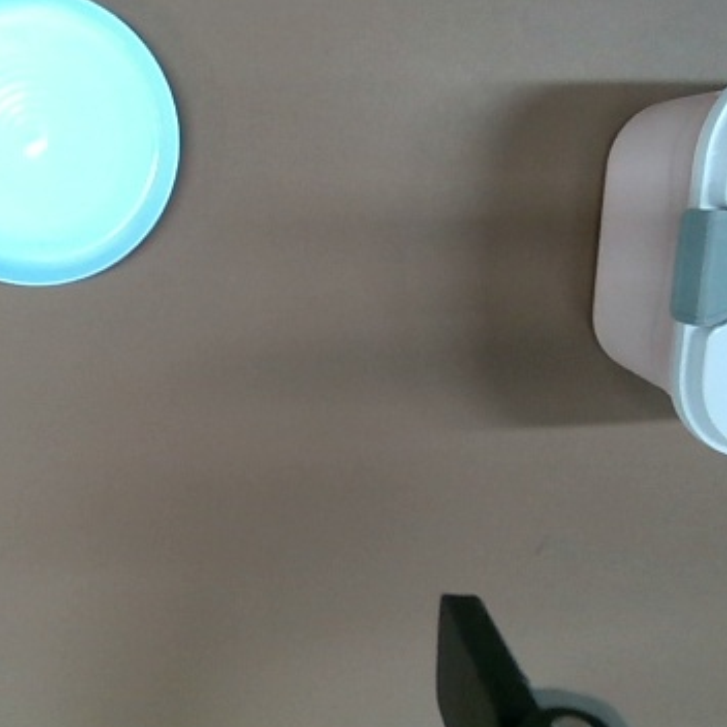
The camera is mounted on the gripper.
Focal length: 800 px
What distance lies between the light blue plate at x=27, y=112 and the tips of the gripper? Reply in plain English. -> The fingertips are 42.8 cm from the light blue plate at x=27, y=112.
